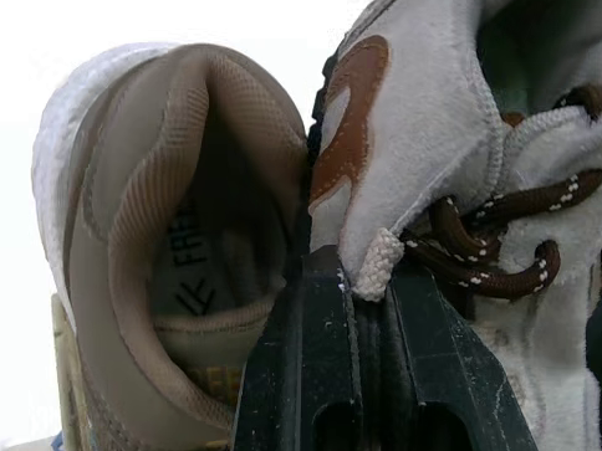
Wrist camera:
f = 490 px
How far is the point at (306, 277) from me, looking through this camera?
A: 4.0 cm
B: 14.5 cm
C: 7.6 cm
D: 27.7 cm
C

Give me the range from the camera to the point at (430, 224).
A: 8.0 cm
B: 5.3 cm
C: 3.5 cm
A

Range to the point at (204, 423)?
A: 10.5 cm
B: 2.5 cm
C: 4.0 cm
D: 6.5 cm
A

